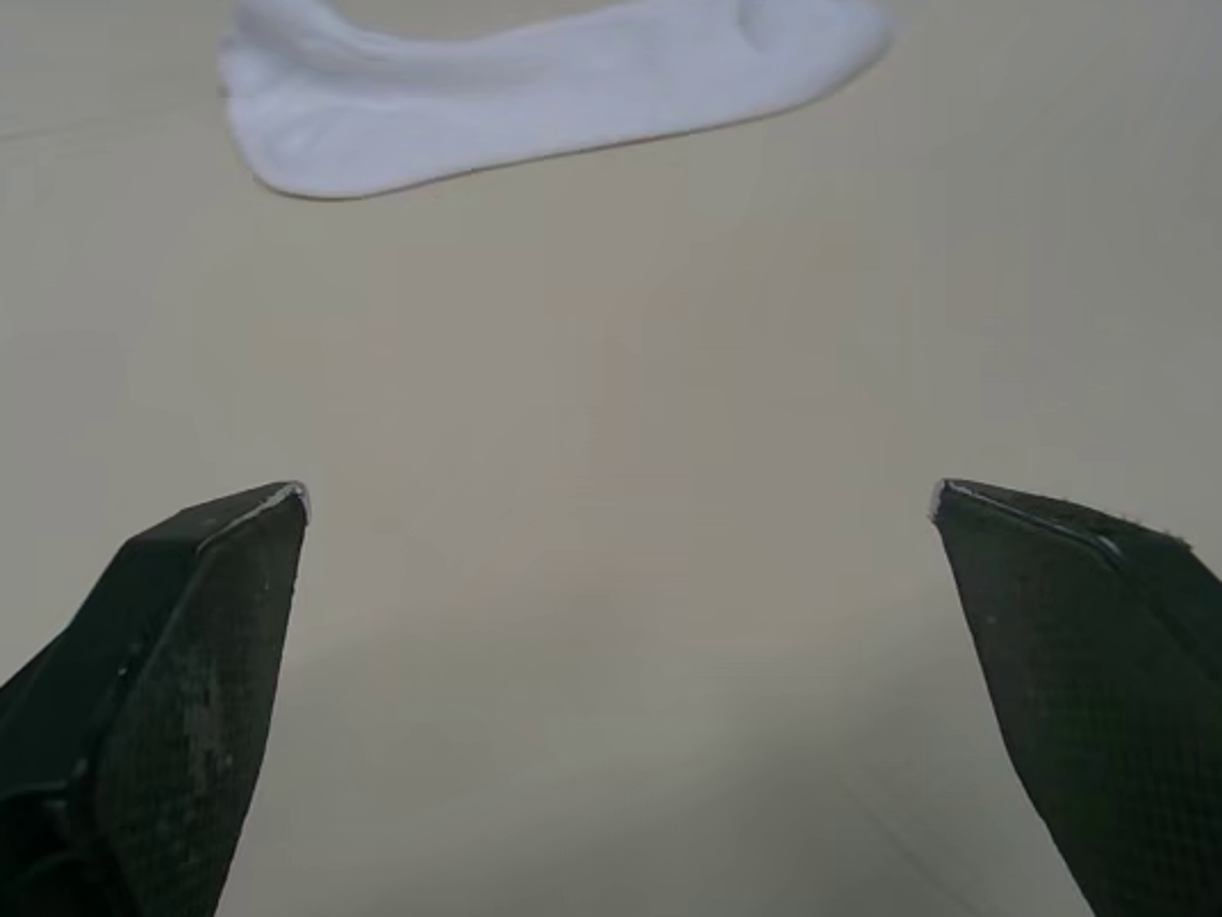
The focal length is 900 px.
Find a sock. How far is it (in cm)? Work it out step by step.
Location: (344, 112)
Opposite edges: (223, 79), (835, 88)
Size in the image = √((835 − 223)² + (88 − 79)²) = 612 px
Real size ≈ 19.5 cm
Depth = focal length × real size ÷ size in the image = 900 × 19.5 ÷ 612 = 28.7 cm
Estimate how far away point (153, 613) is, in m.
0.065
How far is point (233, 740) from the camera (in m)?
0.077
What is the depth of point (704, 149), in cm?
25.7
